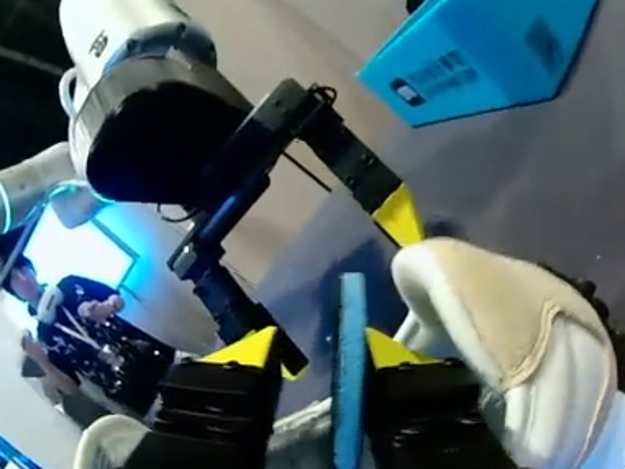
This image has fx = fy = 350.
Operator: Has point 286,72 got more than 3m of space between it and the camera? True or false?
Robot: false
Operator: Has point 76,279 got more than 0.74m of space between it and the camera? True or false?
Robot: true
Operator: Has point 563,38 got more than 0.5m of space between it and the camera? True or false?
Robot: false
Operator: Has point 573,364 got more than 0.2m of space between it and the camera? True or false?
Robot: false
